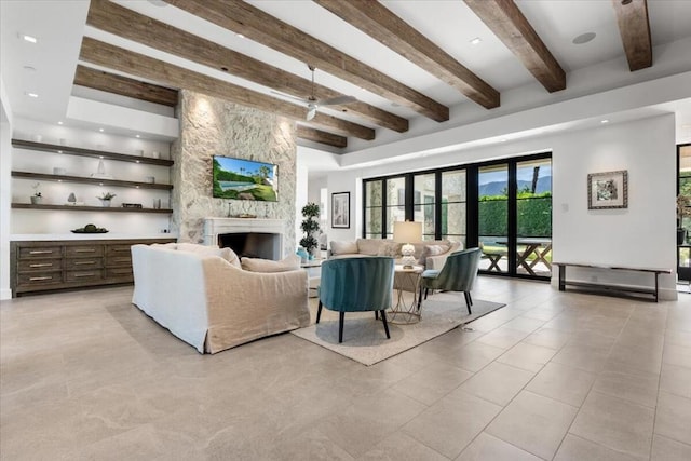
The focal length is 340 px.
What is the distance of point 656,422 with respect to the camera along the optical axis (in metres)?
1.90

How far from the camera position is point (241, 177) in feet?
22.7

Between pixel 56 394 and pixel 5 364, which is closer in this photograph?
pixel 56 394

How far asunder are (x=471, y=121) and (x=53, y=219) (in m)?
8.06

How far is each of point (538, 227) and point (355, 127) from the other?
4780 millimetres

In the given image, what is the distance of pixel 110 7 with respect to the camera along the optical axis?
3.85 m

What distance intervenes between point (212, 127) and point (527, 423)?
6626 millimetres

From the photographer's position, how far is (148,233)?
6.38 metres

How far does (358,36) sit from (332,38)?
0.37 meters

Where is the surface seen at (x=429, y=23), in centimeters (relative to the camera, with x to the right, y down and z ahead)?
(106, -262, 427)

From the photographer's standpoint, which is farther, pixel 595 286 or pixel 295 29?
pixel 595 286

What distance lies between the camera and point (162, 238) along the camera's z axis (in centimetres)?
627

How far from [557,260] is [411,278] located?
10.1 feet

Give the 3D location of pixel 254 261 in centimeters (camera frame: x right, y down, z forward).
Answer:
(-92, 31, 339)

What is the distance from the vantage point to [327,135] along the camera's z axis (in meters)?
9.43

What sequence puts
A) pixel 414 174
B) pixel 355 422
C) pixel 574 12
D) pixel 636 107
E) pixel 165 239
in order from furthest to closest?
pixel 414 174 > pixel 165 239 > pixel 636 107 > pixel 574 12 > pixel 355 422

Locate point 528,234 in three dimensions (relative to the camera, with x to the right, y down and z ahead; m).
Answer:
(3.80, 0.09, 7.01)

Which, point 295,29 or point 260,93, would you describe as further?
point 260,93

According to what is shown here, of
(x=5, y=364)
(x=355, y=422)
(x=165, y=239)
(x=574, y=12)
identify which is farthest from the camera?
(x=165, y=239)

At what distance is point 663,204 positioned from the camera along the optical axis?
520cm

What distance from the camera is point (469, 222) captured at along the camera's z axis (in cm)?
796

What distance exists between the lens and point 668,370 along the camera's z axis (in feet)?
8.43

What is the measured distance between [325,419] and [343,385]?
0.41m
